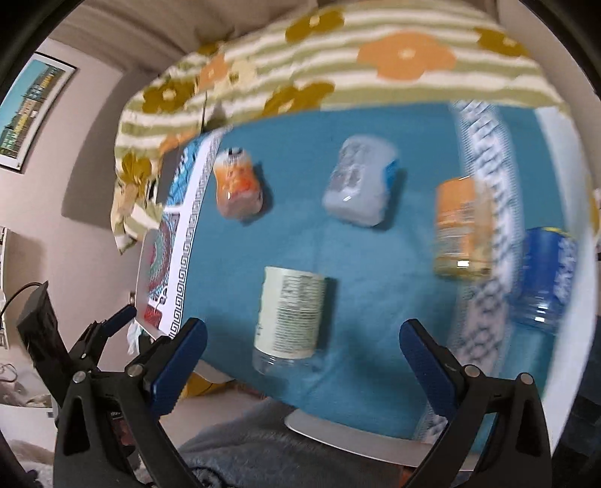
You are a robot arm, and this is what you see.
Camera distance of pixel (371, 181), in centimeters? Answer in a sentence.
From the viewpoint of this photo, pixel (371, 181) is 18.6 centimeters away.

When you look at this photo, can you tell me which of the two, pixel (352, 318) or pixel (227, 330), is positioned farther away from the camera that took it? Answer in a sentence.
Looking at pixel (352, 318) and pixel (227, 330), the one further back is pixel (227, 330).

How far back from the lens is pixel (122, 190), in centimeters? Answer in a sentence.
From the look of it, pixel (122, 190) is 88.4 centimeters from the camera.

